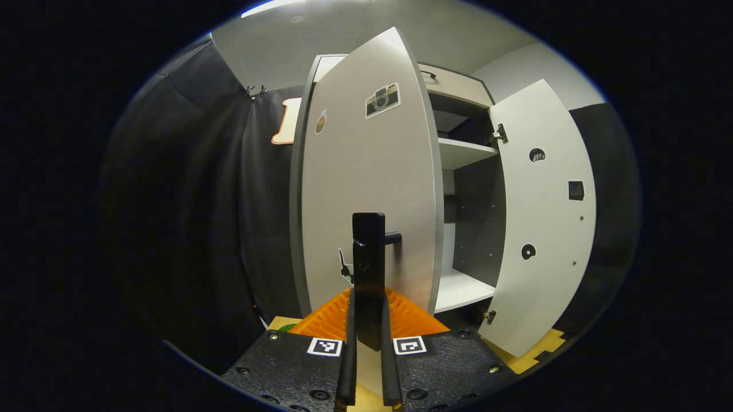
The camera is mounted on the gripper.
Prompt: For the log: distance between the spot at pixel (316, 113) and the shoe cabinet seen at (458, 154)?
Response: About 37.7 centimeters apart.

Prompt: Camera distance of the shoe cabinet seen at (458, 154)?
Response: About 43.7 centimeters.

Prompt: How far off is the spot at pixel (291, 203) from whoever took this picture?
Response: I'd estimate 28.9 centimeters.

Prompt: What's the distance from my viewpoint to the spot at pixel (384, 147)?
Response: It's roughly 15.3 centimeters from the lens.

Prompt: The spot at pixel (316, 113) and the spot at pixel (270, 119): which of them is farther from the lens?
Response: The spot at pixel (270, 119) is the more distant one.

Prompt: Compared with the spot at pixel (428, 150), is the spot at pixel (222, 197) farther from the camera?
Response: yes

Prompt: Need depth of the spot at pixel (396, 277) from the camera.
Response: It's about 14.1 centimeters away.

